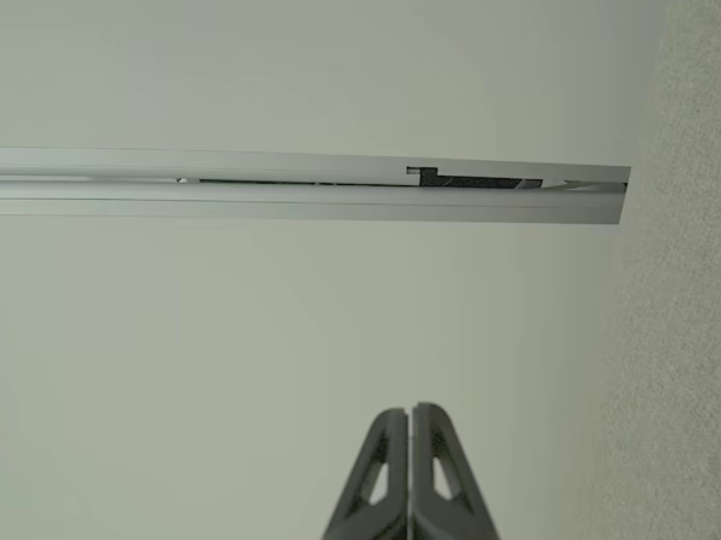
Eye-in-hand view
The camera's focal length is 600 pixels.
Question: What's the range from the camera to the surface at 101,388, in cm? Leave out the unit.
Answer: 69.9

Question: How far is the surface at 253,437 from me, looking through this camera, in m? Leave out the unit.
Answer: 0.719

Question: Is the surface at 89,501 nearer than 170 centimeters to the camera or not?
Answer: Yes.

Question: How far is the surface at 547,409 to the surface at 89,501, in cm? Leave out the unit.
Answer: 59.9

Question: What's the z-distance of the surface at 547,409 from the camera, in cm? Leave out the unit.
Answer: 69.7

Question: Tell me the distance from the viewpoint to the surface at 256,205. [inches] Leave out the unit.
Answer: 24.1

